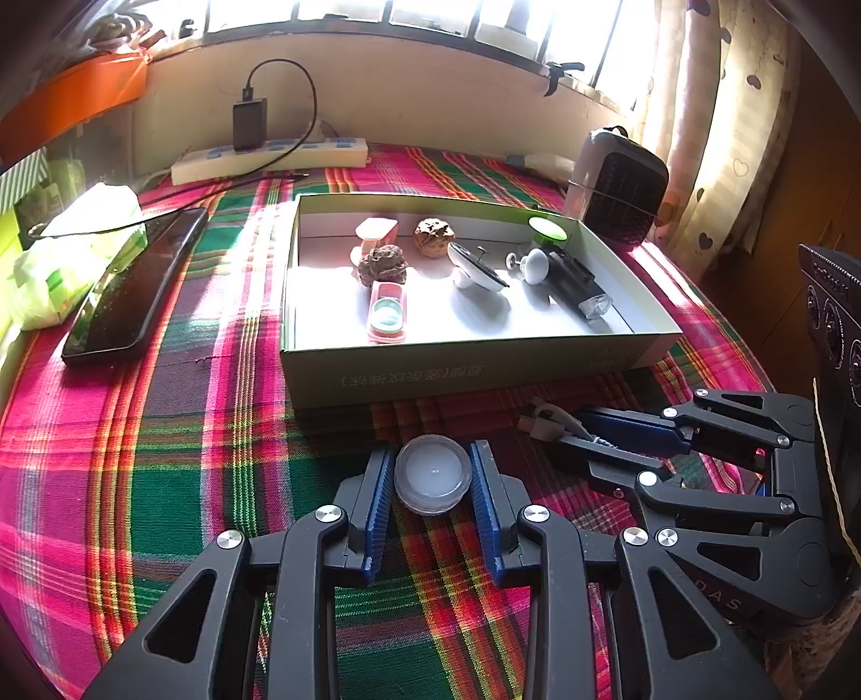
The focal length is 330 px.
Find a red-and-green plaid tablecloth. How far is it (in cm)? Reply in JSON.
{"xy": [162, 485], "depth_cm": 9.5}
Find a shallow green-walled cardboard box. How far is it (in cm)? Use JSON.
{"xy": [474, 365], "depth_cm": 13.8}
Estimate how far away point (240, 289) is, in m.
0.174
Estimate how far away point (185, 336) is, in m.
0.143
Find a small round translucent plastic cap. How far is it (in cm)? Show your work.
Position in the image: (433, 474)
Opposite edges: (432, 434), (432, 516)
Apparent span = 516 - 434 = 82 px
Real span ~ 2.9 cm
Depth = focal length * real span / apparent span = 330 * 2.9 / 82 = 11.7 cm
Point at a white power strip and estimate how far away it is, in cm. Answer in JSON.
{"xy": [269, 155], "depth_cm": 29.7}
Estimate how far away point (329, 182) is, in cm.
28.9
